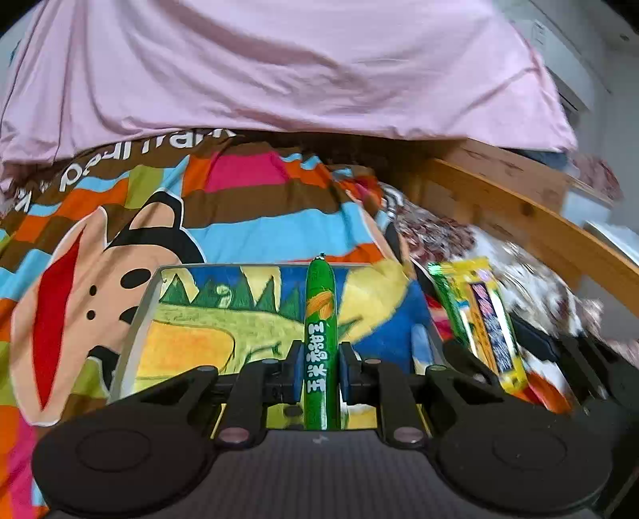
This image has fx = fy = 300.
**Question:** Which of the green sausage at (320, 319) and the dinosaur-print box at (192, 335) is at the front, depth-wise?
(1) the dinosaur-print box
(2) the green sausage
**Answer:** (2)

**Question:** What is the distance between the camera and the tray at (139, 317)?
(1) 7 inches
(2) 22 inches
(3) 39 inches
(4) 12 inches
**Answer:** (4)

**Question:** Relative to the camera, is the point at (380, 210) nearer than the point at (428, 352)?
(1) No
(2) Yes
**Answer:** (1)

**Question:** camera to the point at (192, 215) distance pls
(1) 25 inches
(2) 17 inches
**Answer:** (2)

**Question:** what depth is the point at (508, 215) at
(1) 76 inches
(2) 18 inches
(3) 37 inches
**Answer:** (2)

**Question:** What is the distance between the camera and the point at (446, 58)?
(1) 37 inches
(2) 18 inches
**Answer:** (2)

